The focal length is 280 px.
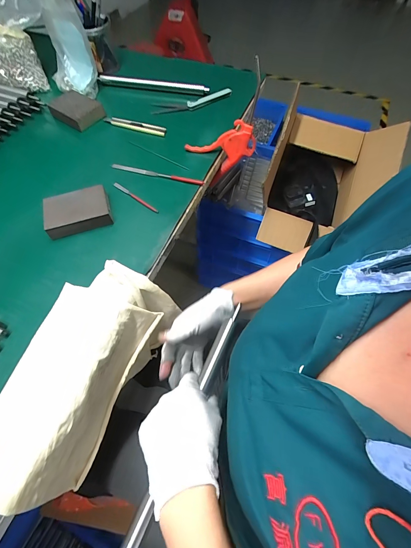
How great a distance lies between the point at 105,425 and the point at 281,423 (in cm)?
27.4

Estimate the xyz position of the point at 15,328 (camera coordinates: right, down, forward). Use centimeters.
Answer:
(-24.9, 7.1, 36.4)

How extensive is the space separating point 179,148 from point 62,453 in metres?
0.521

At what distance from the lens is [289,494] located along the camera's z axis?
0.628 ft

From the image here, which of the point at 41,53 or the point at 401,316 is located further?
the point at 41,53

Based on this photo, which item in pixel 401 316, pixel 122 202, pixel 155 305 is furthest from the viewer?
pixel 122 202

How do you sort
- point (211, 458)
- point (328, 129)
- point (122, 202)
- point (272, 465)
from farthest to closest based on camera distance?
point (328, 129), point (122, 202), point (211, 458), point (272, 465)

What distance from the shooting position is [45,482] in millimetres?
299

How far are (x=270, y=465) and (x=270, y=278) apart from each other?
0.269m

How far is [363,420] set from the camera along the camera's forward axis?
15.6 cm

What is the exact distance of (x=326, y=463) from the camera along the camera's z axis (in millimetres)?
180

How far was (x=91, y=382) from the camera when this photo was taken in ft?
1.080

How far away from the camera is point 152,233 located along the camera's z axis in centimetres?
43.3

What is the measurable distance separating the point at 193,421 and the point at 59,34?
2.609 ft

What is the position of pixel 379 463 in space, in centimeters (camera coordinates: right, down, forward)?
(8.5, 9.3, 13.6)

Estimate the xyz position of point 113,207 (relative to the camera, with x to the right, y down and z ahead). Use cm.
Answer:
(-15.2, -10.9, 45.7)

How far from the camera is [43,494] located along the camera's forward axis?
0.303m

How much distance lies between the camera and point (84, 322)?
364mm

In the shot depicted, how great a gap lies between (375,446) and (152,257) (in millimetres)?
334

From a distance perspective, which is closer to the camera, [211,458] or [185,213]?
[211,458]

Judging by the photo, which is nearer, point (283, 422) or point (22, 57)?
point (283, 422)

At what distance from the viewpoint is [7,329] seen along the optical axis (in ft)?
1.184

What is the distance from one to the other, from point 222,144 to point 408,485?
1.666 ft
